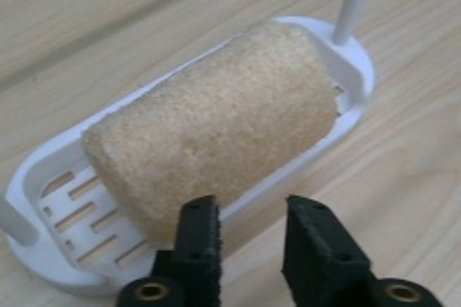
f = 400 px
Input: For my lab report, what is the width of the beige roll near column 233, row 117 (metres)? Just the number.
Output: 0.046
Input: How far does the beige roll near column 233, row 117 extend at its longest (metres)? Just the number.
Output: 0.084
